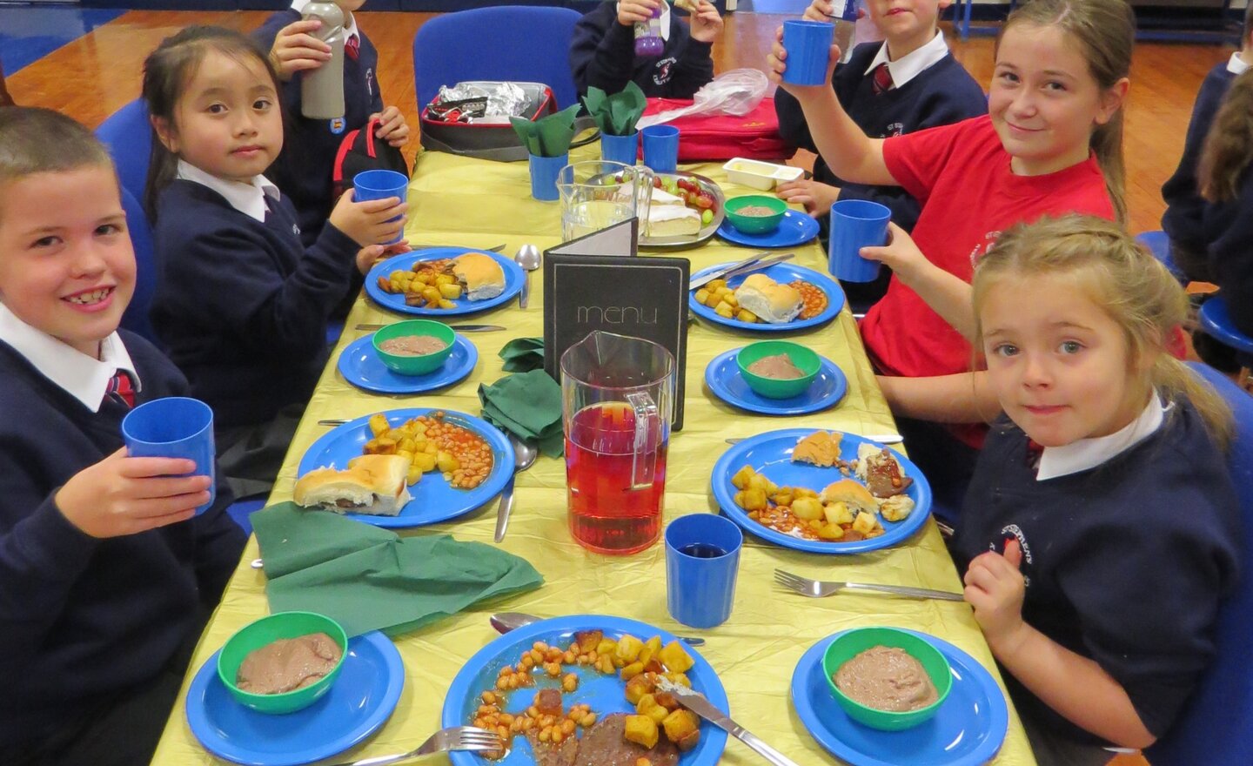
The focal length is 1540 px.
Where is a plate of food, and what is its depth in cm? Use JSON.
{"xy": [820, 492], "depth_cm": 162.7}
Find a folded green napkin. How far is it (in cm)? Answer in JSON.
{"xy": [378, 571], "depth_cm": 147.4}
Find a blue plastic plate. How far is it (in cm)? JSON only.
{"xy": [432, 483], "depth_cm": 163.5}
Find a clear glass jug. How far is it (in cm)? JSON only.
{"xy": [617, 440], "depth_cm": 152.5}
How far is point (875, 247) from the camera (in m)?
1.917
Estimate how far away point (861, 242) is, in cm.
194.8
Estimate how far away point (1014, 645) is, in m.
1.466
